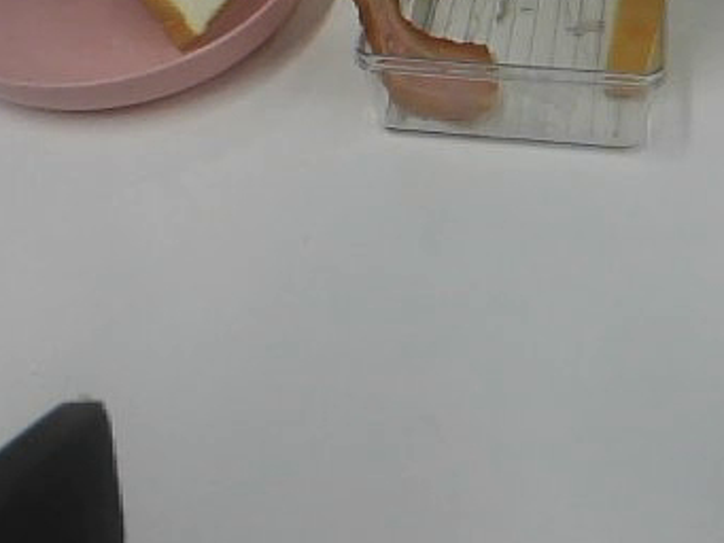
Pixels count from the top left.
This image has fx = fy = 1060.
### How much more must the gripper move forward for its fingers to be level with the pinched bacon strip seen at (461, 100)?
About 0.346 m along the axis.

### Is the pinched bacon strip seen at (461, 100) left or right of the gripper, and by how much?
Best guess: 0.019 m right.

